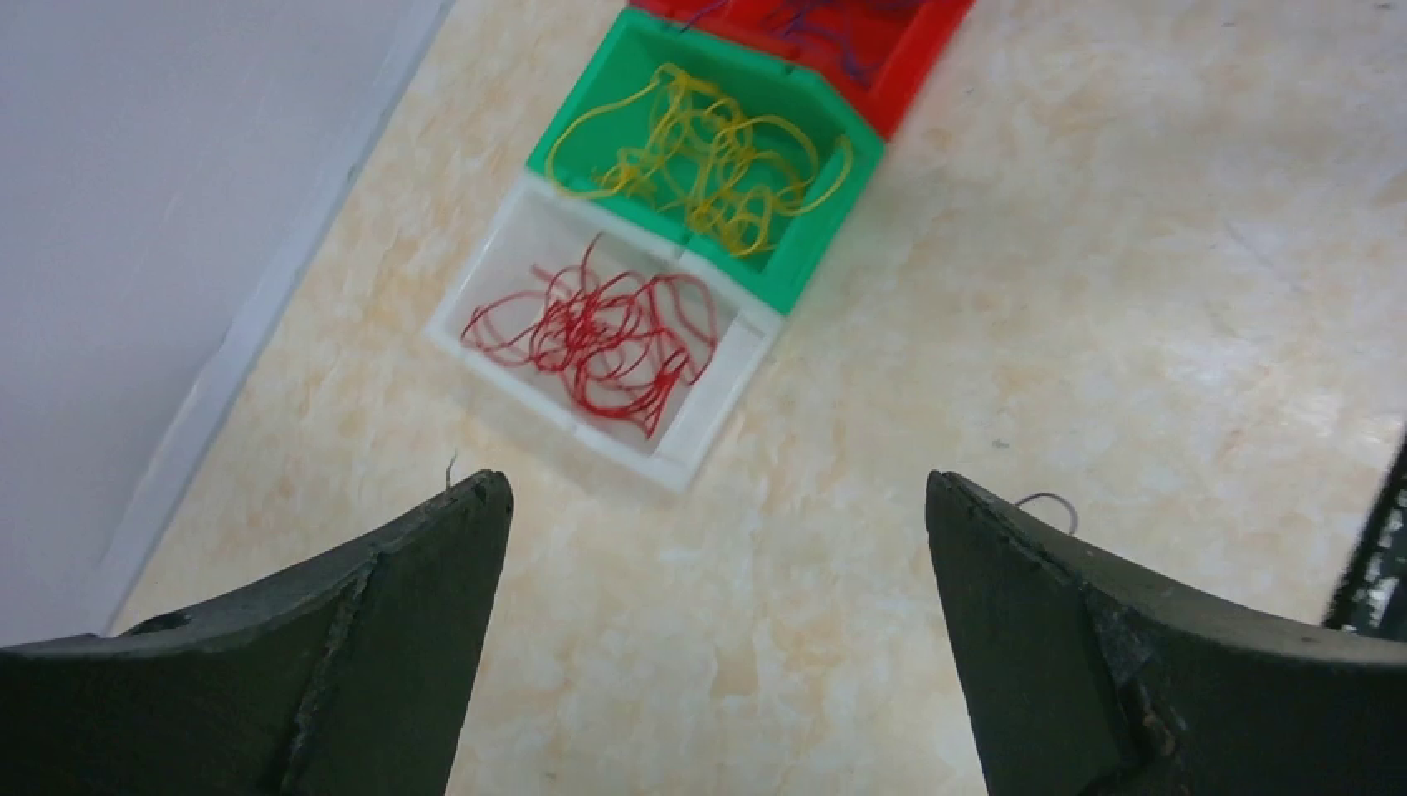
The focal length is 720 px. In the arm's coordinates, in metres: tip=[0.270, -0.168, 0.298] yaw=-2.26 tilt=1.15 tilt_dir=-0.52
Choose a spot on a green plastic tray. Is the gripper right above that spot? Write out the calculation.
Green plastic tray: at (769, 83)
Going straight down, the gripper lands at: (884, 548)
Error right in the picture ≈ -0.042 m
Error up in the picture ≈ 0.261 m
Picture right, in the arm's axes = (cos(yaw), sin(yaw)) = (cos(-2.26), sin(-2.26)) = (-0.636, -0.772)
Picture up, in the arm's axes = (-sin(yaw), cos(yaw)) = (0.772, -0.636)
Move = error right × picture right + error up × picture up = -0.042 × (-0.636, -0.772) + 0.261 × (0.772, -0.636) = (0.228, -0.134) m
New position = tip + move = (0.270, -0.168) + (0.228, -0.134) = (0.498, -0.302) m
Distance to move = √(0.228² + (-0.134)²) = 0.264 m
Lined up (within 0.02 m)? 0.264 ≥ 0.02, so no
